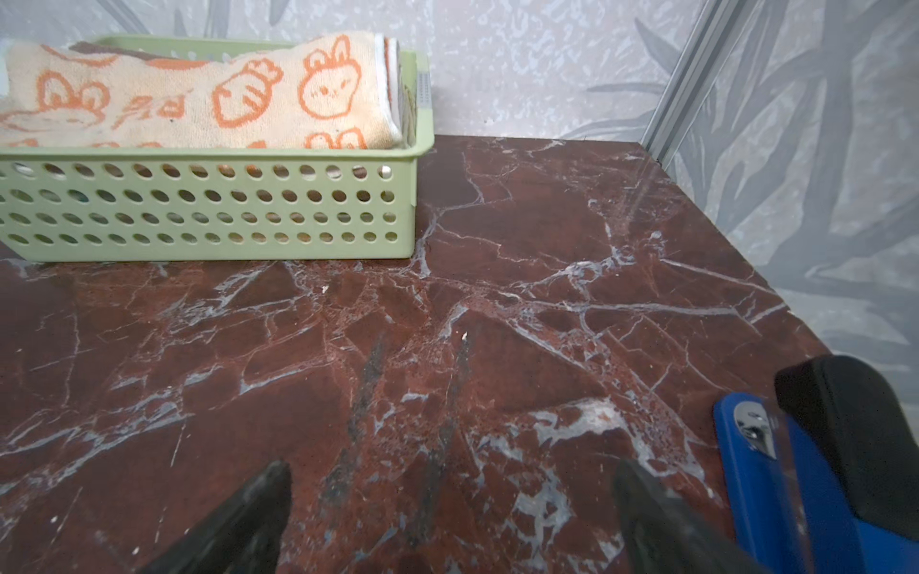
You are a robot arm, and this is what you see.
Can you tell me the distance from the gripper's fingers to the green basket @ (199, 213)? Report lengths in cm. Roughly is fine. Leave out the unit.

22

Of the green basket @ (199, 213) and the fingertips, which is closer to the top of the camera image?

the green basket @ (199, 213)

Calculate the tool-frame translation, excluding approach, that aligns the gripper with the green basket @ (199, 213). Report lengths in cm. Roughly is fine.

16 left, 3 up

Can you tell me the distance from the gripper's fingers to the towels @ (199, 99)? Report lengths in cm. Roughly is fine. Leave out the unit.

27

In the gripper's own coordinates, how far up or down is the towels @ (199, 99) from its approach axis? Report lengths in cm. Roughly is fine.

10 up

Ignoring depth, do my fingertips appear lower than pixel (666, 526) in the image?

no

